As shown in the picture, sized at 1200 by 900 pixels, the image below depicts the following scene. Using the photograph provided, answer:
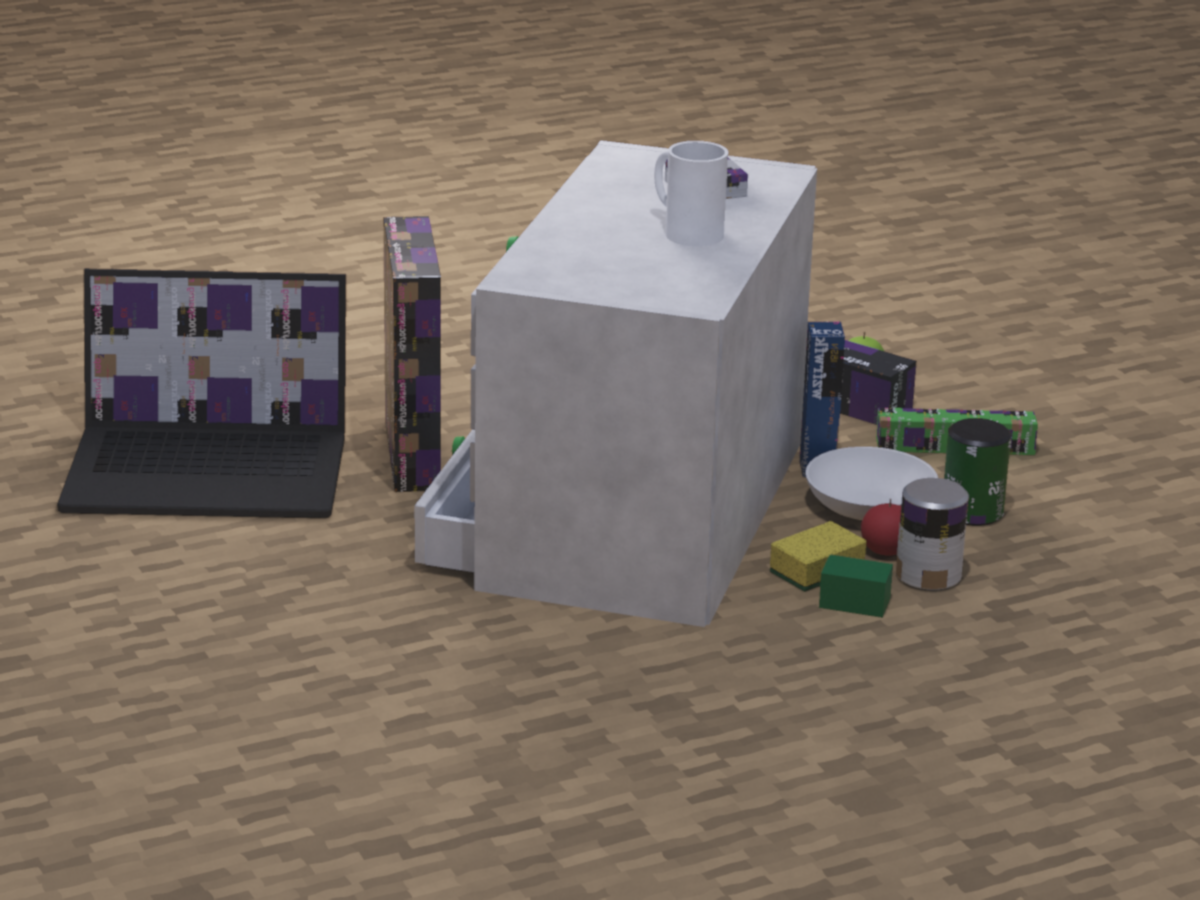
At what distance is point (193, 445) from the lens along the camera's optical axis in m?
3.46

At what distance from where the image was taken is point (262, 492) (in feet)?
11.00

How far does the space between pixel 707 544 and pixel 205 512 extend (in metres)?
0.63

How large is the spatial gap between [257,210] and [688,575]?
1.36 m

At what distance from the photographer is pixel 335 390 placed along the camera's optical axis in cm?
349.7

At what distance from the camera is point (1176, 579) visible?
3.24 metres

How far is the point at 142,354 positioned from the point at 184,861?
965 mm

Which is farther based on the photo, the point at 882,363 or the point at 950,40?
the point at 950,40

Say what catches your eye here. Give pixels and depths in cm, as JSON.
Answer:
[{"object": "sponge", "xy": [812, 553], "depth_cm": 319.2}, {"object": "bowl", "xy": [863, 478], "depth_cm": 342.8}]

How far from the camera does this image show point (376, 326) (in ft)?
12.57

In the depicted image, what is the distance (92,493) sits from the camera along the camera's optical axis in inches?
131.48

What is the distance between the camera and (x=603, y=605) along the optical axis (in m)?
3.14

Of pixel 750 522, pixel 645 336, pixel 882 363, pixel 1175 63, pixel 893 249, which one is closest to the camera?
pixel 645 336

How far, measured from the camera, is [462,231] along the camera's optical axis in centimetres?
415.4

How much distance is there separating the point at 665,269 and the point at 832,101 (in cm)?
171.9

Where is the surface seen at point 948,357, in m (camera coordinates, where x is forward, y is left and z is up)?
(3.787, -0.465, 0.123)

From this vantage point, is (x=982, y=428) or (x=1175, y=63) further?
(x=1175, y=63)

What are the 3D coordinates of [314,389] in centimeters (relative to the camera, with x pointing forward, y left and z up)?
(349.6, 35.2, 7.5)
